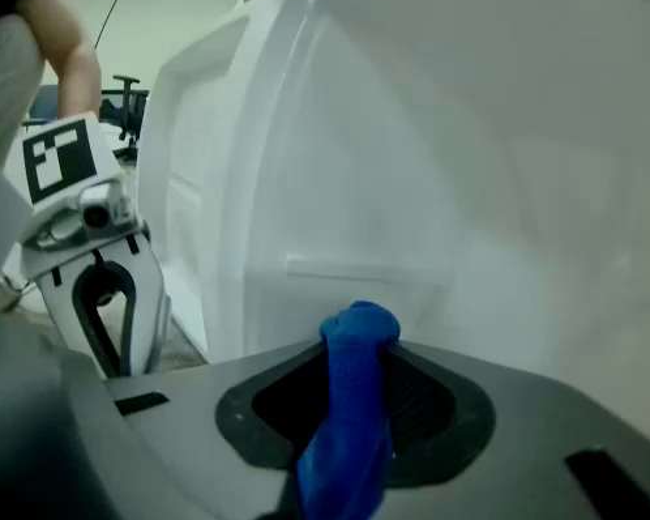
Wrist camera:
Okay, how far behind pixel [346, 327] does pixel [497, 248] sit (centimeters)? Roughly is fine. -> 2 cm.
Given pixel [488, 248] and pixel [398, 116], return the one farther from the camera. -> Pixel [488, 248].
How far away from the viewer does the white inner wall located at [521, 204] sit (centimeters)? Roughly is fine. -> 10 cm.
Could you estimate how far pixel [484, 102] is from the camera (centimeters)? Roughly is fine. -> 8 cm.
Please compute the straight-line distance between the white inner wall located at [521, 204] and pixel [274, 114]. In centimeters, please. Roughly is fine. -> 18 cm.
Could you estimate how far pixel [274, 114] is from the camera (centimeters)? Roughly is fine. -> 9 cm.
Determine whether pixel [504, 216] is located at a distance greater than 5.7 cm from the camera. Reply YES or NO. -> YES.
